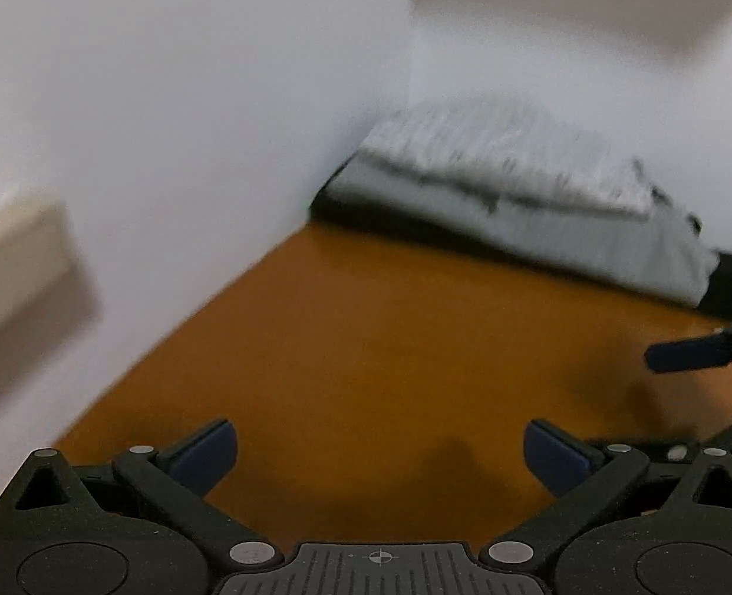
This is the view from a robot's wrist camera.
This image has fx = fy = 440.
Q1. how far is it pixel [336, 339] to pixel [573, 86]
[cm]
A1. 46.9 centimeters

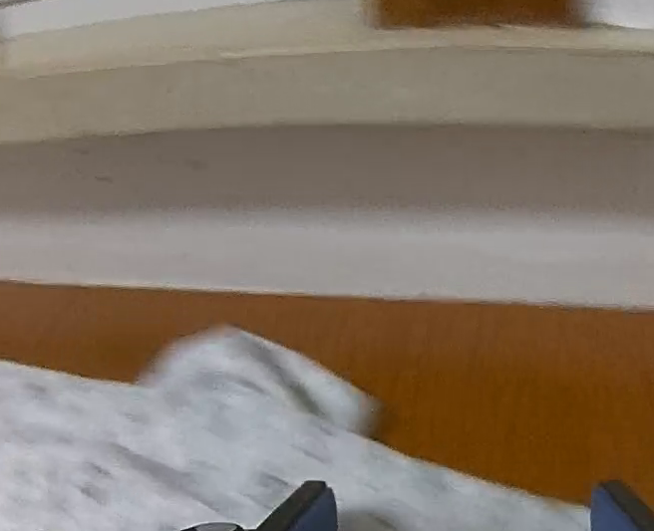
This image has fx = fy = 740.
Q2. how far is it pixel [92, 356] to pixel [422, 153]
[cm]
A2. 15.6 centimeters

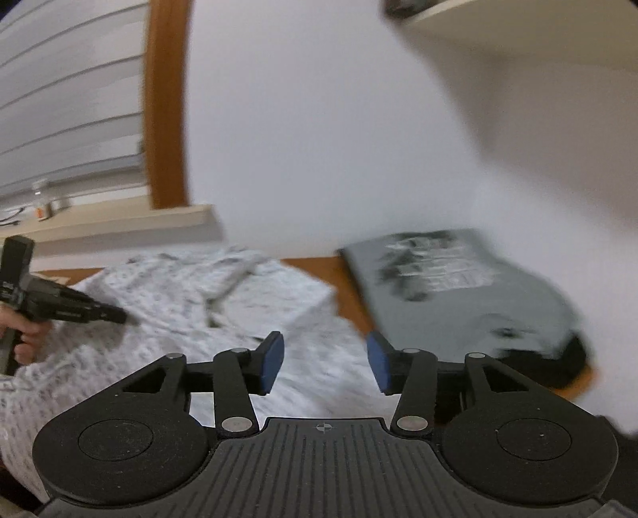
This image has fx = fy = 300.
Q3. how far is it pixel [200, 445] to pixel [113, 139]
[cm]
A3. 62.1 centimeters

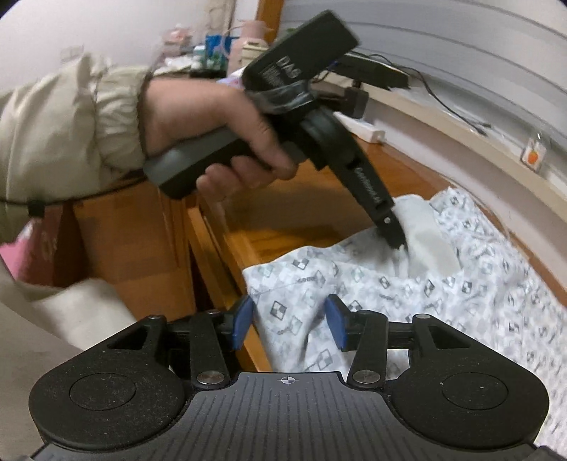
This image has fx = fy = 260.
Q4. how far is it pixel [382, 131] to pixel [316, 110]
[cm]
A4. 42.3 centimeters

